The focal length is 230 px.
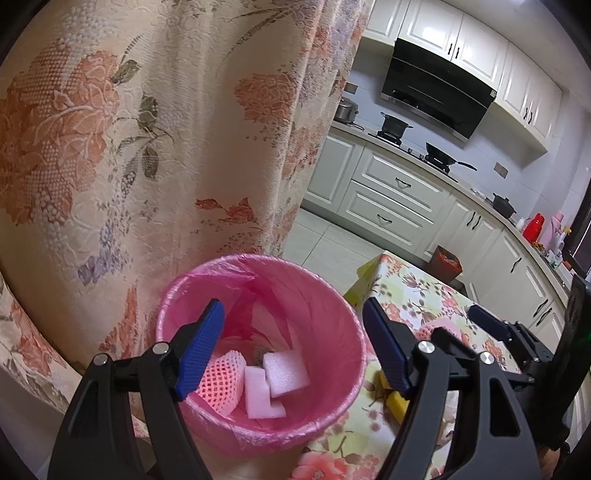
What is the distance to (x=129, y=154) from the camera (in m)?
0.13

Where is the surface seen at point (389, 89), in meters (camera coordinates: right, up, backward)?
(0.815, 1.314, -1.564)

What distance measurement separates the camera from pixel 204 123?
7.73 inches

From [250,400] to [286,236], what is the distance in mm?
447

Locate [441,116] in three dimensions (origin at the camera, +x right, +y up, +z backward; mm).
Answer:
(1270, 1079, -1493)

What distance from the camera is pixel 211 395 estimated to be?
0.26m

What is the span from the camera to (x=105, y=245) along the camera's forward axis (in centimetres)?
11.7

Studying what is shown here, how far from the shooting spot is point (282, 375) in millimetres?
307

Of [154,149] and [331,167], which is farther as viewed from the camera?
[331,167]

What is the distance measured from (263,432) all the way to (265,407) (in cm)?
16.7

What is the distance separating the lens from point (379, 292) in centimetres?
44.3

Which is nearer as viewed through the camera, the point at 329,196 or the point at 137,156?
the point at 137,156

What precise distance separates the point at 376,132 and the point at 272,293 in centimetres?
180.5

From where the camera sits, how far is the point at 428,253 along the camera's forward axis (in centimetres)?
165.4

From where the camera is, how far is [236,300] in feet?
1.12

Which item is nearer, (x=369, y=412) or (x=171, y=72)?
(x=171, y=72)

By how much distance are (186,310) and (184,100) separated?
0.24m

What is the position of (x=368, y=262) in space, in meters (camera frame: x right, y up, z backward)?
(0.216, -0.067, -0.655)

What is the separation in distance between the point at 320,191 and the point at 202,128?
5.489 feet

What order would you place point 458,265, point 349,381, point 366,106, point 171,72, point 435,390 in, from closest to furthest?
point 435,390 → point 171,72 → point 349,381 → point 458,265 → point 366,106

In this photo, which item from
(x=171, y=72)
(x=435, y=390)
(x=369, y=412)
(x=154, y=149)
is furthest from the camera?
(x=369, y=412)

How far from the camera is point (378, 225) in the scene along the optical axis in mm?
1738
